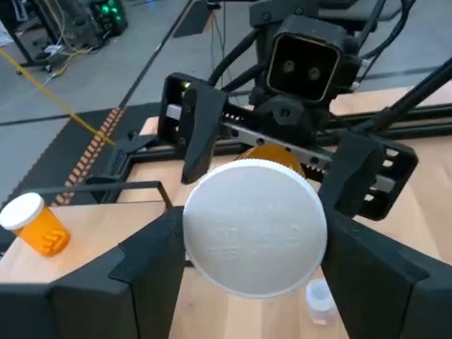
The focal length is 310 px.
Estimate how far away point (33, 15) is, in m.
3.872
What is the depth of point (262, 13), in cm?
26.1
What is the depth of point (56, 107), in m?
2.980
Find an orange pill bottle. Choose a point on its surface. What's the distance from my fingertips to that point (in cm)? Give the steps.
Where the fingertips would meet: pixel (253, 224), depth ≈ 11.0 cm
Orange pill bottle: pixel (27, 218), depth ≈ 31.4 cm
Forward = object depth − fingertip depth = 31.4 − 11.0 = 20.4 cm
Right of the fingertips ≈ -21.3 cm
Down from the fingertips ≈ 3.0 cm
Straight-line distance = √(forward² + right² + down²) = √(20.4² + (-21.3)² + 3.0²) = 29.6 cm
